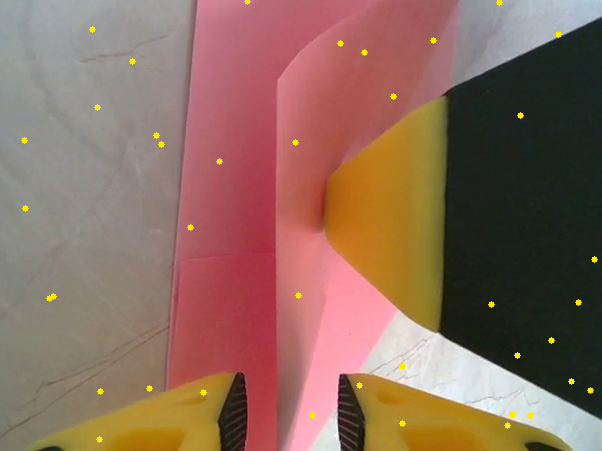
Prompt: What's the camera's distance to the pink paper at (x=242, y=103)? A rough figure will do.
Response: 10 centimetres.

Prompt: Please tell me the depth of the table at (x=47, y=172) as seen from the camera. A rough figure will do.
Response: 8 centimetres.

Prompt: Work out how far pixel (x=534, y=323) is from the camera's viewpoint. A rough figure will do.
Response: 6 centimetres.

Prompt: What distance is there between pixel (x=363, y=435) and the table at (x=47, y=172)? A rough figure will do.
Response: 7 centimetres.

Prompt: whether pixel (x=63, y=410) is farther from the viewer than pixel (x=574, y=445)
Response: No.

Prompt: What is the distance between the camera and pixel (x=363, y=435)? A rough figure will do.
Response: 7 centimetres.

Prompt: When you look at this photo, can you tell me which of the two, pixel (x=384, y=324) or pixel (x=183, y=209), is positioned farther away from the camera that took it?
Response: Pixel (x=384, y=324).

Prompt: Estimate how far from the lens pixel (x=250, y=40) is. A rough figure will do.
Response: 10 centimetres.

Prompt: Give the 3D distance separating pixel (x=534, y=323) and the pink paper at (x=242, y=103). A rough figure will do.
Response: 7 centimetres.

